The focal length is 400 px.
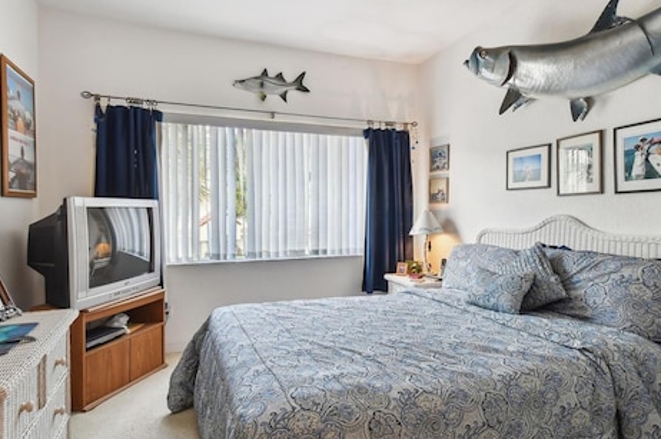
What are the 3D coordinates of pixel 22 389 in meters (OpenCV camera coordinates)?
(-1.00, 0.55, 1.33)

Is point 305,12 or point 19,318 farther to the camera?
point 305,12

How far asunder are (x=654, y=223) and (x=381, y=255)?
7.42ft

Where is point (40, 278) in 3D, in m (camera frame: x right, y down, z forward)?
(-2.08, 0.42, 2.92)

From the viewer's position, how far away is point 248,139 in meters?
3.65

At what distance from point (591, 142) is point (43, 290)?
3.87m

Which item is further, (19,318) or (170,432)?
(170,432)

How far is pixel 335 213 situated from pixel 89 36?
255 centimetres

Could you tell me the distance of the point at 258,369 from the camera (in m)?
1.53

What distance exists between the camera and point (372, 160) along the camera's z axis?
394cm

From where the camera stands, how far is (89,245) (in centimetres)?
251

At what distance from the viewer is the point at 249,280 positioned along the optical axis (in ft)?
12.2

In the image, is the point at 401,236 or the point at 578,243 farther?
the point at 401,236

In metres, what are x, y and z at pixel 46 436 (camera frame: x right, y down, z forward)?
(-1.10, 0.84, 1.59)

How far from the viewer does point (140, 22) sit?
3.24 metres

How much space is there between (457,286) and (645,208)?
1209 millimetres

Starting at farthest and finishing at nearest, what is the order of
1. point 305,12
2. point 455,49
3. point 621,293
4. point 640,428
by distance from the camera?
point 455,49
point 305,12
point 621,293
point 640,428

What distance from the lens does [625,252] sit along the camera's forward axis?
220cm

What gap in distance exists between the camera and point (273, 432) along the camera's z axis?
1.22 m

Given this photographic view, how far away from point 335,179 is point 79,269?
7.52 feet

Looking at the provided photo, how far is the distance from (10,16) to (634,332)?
3940 millimetres

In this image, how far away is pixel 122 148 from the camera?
3186 millimetres

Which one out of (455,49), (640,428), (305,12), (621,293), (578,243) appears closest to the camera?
(640,428)
